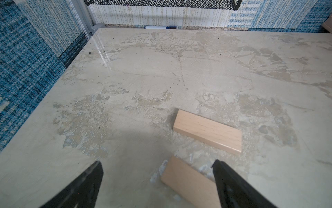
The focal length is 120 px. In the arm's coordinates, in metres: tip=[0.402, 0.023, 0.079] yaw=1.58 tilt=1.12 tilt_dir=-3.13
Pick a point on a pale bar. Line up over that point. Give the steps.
Pale bar: at (188, 181)
Going straight down, the gripper lands at: (163, 176)
Gap right in the image ≈ 0.029 m
Gap up in the image ≈ -0.005 m
Image right, in the arm's axes = (cos(yaw), sin(yaw)) = (cos(1.58), sin(1.58)) = (-0.009, 1.000)
Image up, in the arm's axes = (-sin(yaw), cos(yaw)) = (-1.000, -0.009)
Move = gap right · image right + gap up · image up = 0.029 · (-0.009, 1.000) + (-0.005) · (-1.000, -0.009) = (0.005, 0.029) m
Goal = tip + move = (0.402, 0.023) + (0.005, 0.029) = (0.407, 0.052) m
Length of the move = √(0.005² + 0.029²) = 0.029 m
Lined up before the move (within 0.02 m)? 0.029 ≥ 0.02, so no
